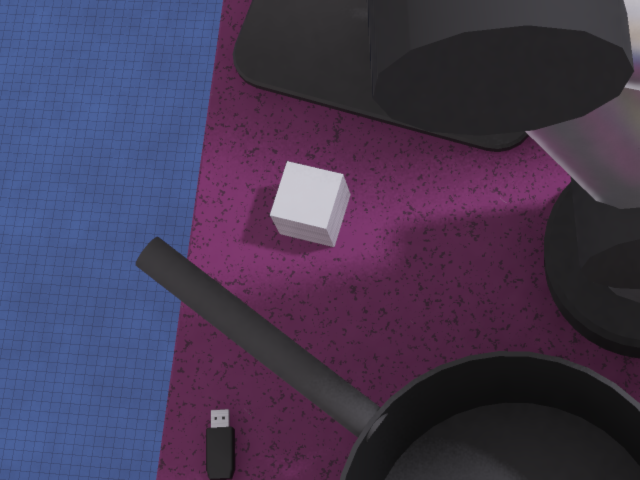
Is distance camera to the spot at (228, 202) smaller than 3000 mm? True or false?
True.
The spot at (272, 267) or the spot at (135, 333), which one's closer?
The spot at (272, 267).
Distance of the USB stick at (220, 446) from the lens? I need it in mm.
Roughly 1002 mm.
What's farther from the viewpoint: the spot at (256, 446) or the spot at (210, 19)?
The spot at (210, 19).
Along the viewing direction, how far away is the block at (310, 204)? I need it in mm.
Roughly 1013 mm.
